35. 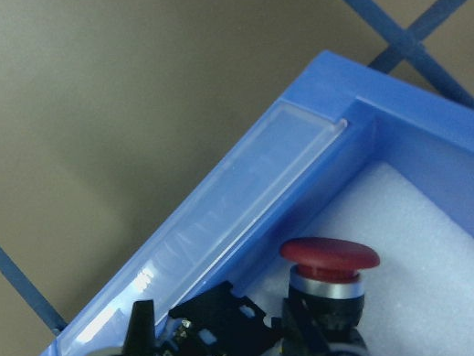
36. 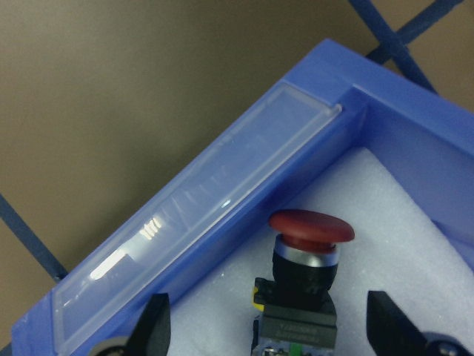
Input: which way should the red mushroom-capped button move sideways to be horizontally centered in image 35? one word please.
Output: Left.
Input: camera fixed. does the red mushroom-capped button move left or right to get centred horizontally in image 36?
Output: Left.
